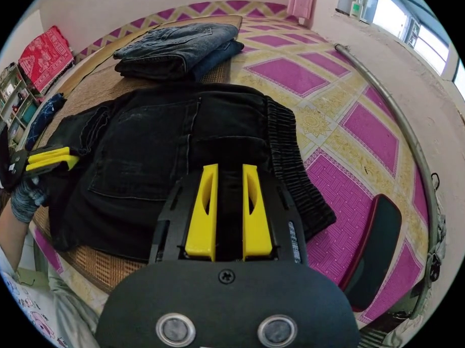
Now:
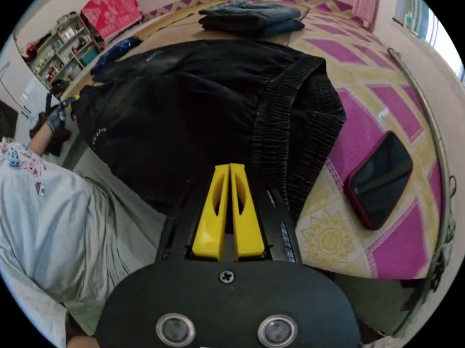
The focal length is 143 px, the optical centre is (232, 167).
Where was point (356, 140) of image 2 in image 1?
[344, 235]
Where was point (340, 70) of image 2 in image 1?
[306, 112]
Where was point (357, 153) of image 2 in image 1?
[346, 253]
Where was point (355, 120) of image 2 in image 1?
[340, 203]
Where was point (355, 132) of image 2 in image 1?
[343, 224]
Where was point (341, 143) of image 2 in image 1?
[328, 253]
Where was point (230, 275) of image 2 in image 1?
on the gripper
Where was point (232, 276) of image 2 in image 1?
on the gripper
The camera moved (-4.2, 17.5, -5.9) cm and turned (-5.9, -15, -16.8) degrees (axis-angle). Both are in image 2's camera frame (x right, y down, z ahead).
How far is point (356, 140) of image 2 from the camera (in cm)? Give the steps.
In image 1: (344, 235)
Lens distortion: too large to triangulate
Estimated depth ≈ 18.0 cm
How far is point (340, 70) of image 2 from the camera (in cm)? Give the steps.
In image 1: (306, 112)
Lens distortion: too large to triangulate
Estimated depth ≈ 25.4 cm
